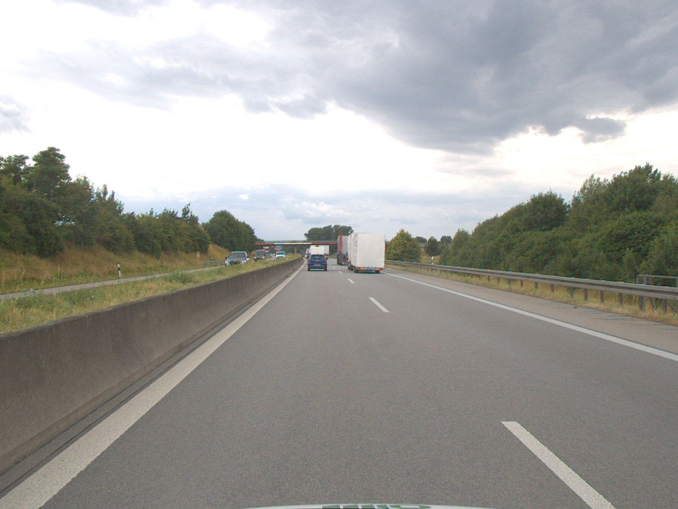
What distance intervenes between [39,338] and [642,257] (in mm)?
58626

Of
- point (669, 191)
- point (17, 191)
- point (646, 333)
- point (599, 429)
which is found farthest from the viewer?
point (669, 191)

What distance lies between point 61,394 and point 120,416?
1.89ft

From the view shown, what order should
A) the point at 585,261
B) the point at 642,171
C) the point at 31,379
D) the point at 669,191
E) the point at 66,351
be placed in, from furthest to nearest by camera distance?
the point at 642,171 > the point at 669,191 > the point at 585,261 > the point at 66,351 > the point at 31,379

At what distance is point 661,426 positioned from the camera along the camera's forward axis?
616 centimetres

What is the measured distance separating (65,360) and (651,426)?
17.4 ft

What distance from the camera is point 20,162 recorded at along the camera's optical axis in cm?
6140

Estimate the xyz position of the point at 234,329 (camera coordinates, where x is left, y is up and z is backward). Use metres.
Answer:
(2.08, -1.41, -13.54)

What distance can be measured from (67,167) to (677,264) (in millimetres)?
50180

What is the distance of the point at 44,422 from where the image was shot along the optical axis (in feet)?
17.8

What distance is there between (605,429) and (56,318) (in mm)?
5443

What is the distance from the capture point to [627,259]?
54602 millimetres

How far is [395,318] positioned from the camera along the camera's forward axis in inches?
635

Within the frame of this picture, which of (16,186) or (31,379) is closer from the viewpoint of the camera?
(31,379)

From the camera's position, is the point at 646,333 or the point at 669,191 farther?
the point at 669,191

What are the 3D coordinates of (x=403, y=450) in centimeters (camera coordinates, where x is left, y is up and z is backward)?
(-50, -145, -533)

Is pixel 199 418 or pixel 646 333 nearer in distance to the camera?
pixel 199 418

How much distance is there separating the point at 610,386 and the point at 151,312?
19.9ft

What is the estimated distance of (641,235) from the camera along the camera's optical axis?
58344mm

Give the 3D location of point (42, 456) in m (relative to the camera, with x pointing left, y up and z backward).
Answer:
(2.20, -1.42, -5.08)

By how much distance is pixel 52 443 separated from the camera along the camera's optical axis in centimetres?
544

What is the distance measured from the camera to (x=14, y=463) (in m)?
4.81

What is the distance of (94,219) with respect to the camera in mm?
65075
